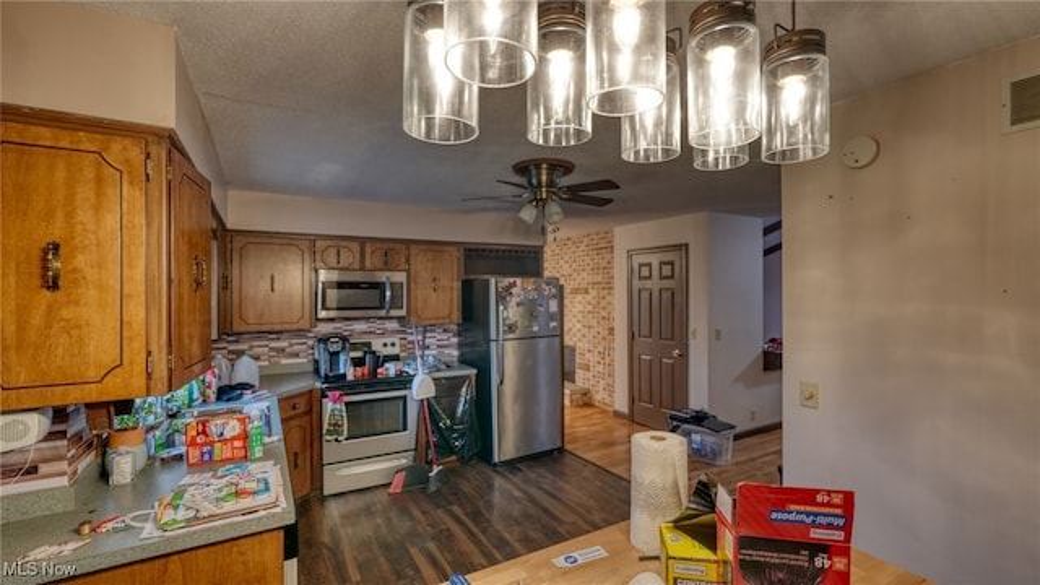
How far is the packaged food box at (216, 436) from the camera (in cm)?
195.7
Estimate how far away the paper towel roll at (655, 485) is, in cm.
119.5
